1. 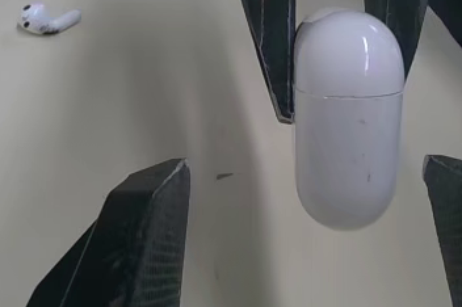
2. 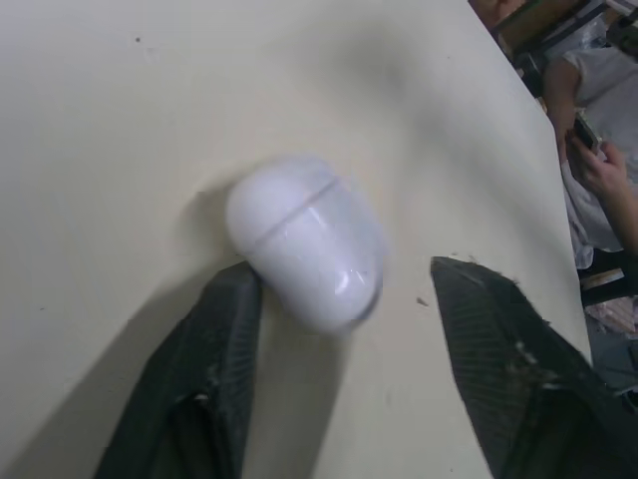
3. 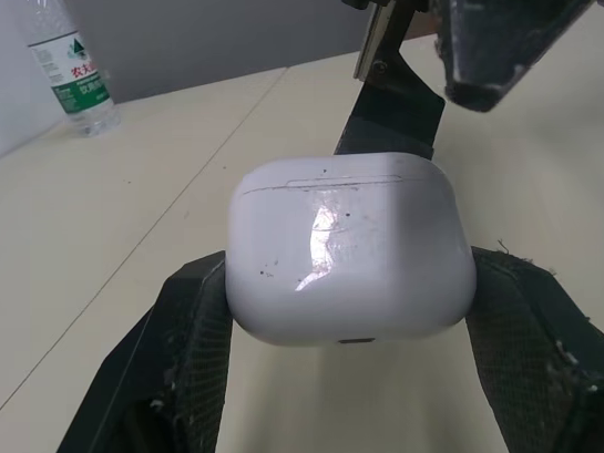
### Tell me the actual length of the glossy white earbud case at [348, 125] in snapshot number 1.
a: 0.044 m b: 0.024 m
a: 0.044 m

